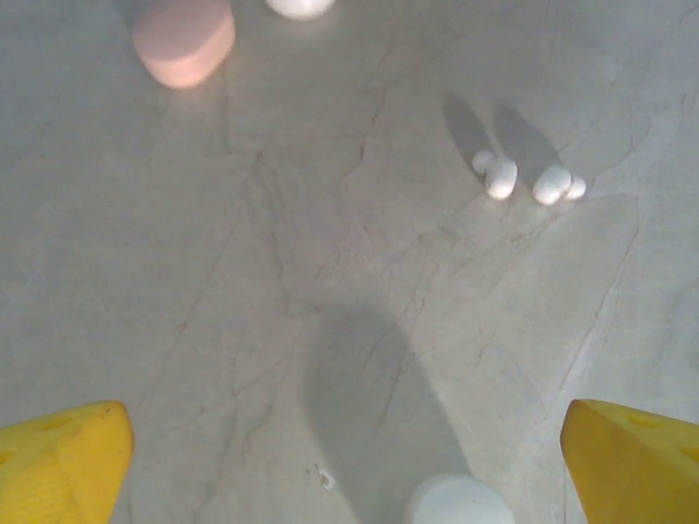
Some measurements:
**Question:** Would a 5.3 cm slot accommodate the white stemmed plastic earbud at (498, 169) widthwise? Yes or no?
**Answer:** Yes.

